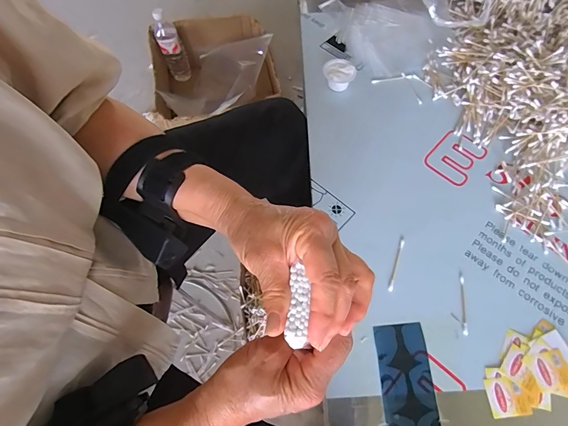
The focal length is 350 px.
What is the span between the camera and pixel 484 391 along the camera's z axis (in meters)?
0.380

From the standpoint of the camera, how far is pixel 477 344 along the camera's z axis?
40.2cm

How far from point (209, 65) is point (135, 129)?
0.966 m

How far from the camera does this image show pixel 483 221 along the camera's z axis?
471 mm

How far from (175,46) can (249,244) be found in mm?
1059

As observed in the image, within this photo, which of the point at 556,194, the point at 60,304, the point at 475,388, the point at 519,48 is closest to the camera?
the point at 60,304

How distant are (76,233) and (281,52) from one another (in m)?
1.290

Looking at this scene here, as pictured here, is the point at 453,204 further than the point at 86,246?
Yes

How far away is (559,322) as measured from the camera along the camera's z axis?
40.7 centimetres

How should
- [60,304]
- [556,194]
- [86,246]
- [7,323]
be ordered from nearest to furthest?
1. [7,323]
2. [60,304]
3. [86,246]
4. [556,194]

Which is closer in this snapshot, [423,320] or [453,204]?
[423,320]

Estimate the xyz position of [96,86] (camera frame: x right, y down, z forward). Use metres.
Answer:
(-0.156, -0.106, 0.309)

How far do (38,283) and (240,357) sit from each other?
0.450 ft

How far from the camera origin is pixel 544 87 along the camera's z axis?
19.31 inches

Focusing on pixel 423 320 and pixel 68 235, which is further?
pixel 423 320

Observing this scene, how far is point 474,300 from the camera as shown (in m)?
0.424

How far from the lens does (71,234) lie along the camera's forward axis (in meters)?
0.245

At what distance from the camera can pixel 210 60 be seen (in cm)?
119.3

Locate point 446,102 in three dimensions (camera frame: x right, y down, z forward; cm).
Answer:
(27.5, -18.6, 56.9)

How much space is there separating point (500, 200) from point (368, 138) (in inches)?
8.48

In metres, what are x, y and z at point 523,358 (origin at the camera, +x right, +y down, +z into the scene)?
(0.281, 0.171, 0.389)

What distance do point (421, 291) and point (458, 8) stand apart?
57.6 centimetres

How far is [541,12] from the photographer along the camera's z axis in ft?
1.887
